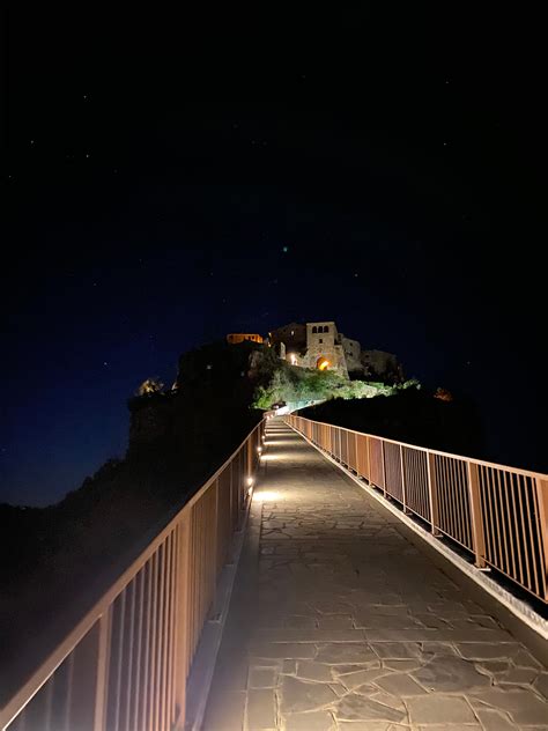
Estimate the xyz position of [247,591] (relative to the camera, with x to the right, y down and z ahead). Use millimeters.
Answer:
(-288, 2499, 4477)

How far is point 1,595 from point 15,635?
15.4ft

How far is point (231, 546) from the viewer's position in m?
5.61

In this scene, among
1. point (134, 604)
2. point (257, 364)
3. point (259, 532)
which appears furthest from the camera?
point (257, 364)

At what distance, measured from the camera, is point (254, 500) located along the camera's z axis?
920 centimetres

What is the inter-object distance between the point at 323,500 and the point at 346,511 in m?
1.05

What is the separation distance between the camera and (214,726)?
2541mm

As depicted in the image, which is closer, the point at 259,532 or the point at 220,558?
the point at 220,558

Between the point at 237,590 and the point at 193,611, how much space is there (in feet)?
5.45

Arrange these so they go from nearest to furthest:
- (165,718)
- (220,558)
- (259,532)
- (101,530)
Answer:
(165,718), (220,558), (259,532), (101,530)

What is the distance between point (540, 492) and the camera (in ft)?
11.9

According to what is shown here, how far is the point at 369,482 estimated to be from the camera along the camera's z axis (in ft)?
33.7

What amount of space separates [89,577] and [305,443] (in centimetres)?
1223

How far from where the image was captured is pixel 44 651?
118 cm

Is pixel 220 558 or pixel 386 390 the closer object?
pixel 220 558

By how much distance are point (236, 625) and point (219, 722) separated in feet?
3.99

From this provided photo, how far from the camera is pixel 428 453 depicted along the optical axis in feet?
20.9

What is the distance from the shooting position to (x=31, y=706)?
1218 millimetres

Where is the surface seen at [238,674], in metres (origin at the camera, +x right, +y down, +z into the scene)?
(-0.27, 2.33, 3.05)

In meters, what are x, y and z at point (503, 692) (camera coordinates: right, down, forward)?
(1.60, 2.28, 2.82)

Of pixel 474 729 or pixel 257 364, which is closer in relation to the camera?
pixel 474 729

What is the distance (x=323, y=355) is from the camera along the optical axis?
7788 centimetres

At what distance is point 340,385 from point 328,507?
6092 cm
